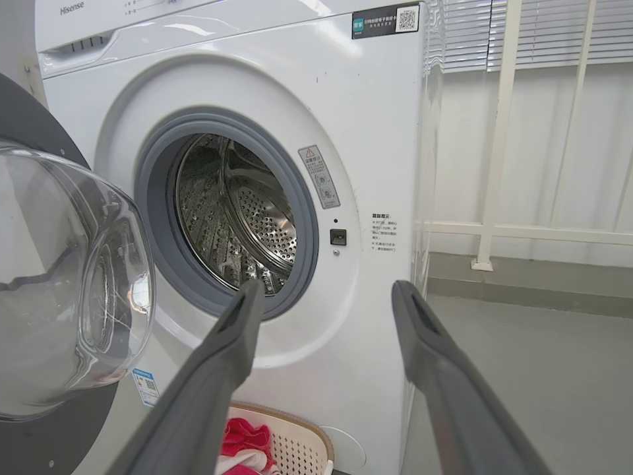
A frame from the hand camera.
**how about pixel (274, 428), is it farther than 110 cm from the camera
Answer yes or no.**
no

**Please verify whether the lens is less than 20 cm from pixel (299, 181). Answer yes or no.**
no

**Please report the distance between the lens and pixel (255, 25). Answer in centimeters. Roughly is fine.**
That's 38 cm.

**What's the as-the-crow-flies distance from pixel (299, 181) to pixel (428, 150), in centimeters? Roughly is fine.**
Estimated: 18 cm.

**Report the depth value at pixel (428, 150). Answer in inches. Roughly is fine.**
Looks like 18 in.

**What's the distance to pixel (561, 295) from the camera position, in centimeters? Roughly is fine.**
Depth: 106 cm.

